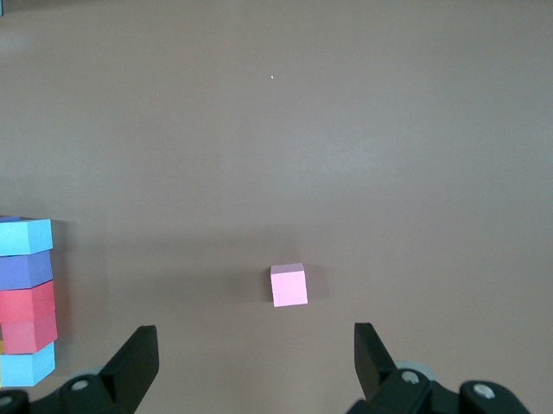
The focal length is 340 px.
What's the straight-line gap from fingertip to the pink block at [287, 276]? Answer: 43.6 cm.
